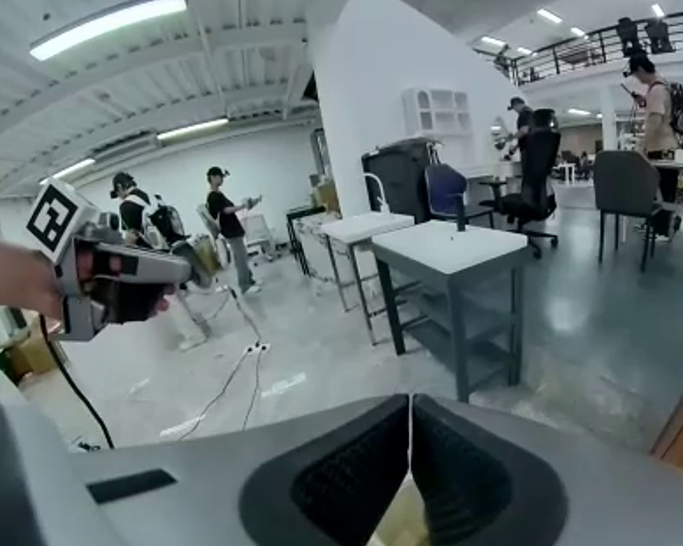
camera to the spot at x=332, y=280 longer than camera to the spot at x=529, y=415? Yes or no?
Answer:
Yes.
How far apart are the spot at x=594, y=304 and the spot at x=529, y=415 in real space, point to point, in feet?
Answer:
2.3 feet.
Estimate depth: the spot at x=366, y=118. Measure in feet.
Answer:
9.6 feet.
How far off is the spot at x=531, y=262 from whoever took this picture, in feet?
Answer:
5.3 feet.
